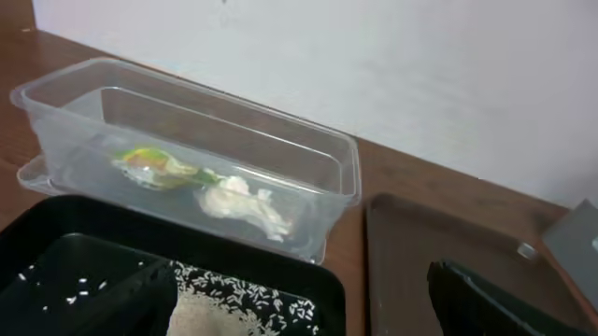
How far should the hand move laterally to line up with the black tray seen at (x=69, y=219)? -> Left: 0.204 m
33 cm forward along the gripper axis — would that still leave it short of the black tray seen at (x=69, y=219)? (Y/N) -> N
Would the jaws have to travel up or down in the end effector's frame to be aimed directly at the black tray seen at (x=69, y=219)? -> Down
